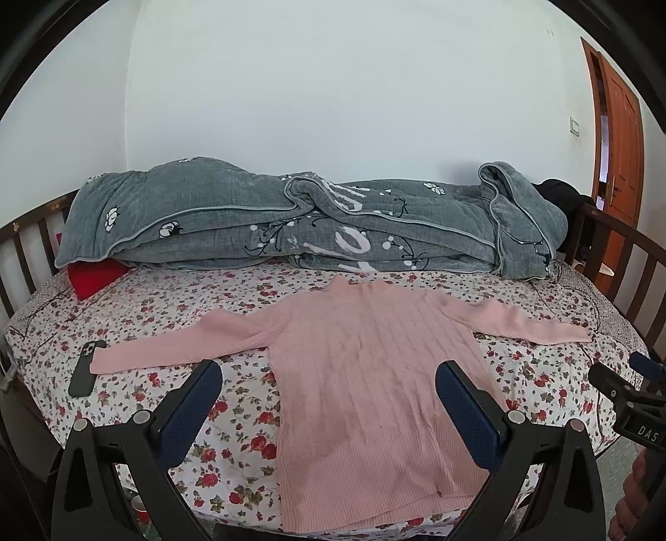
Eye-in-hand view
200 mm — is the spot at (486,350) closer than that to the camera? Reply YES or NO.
NO
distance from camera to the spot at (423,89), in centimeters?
Approximately 70.8 cm
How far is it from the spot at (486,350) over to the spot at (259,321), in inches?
Approximately 17.0 in
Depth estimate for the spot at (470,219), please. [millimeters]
Approximately 655 mm
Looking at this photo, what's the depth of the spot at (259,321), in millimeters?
Approximately 485 mm
